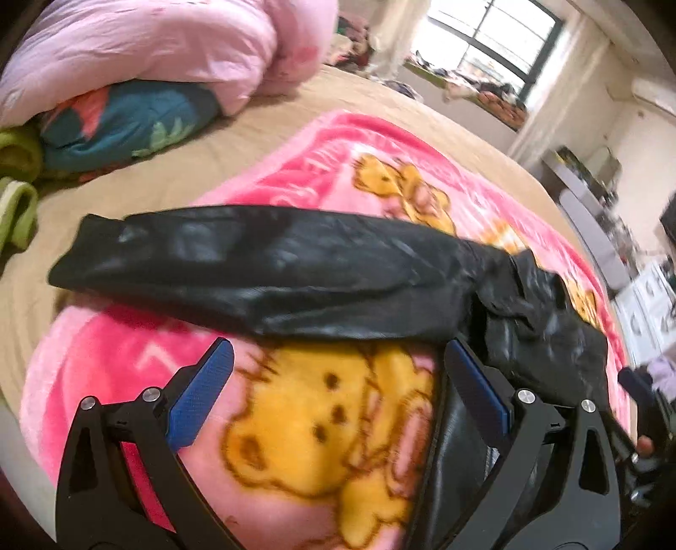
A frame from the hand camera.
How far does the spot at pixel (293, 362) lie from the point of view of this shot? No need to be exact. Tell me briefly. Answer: Roughly 18 cm.
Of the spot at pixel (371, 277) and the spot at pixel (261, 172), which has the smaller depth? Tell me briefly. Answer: Looks like the spot at pixel (371, 277).
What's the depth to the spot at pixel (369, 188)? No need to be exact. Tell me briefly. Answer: Close to 39 cm.
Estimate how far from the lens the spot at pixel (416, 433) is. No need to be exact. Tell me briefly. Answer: Its depth is about 17 cm.
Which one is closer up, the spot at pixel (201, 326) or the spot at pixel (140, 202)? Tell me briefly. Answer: The spot at pixel (201, 326) is in front.
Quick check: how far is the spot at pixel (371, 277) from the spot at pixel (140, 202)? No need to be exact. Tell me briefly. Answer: 30 cm
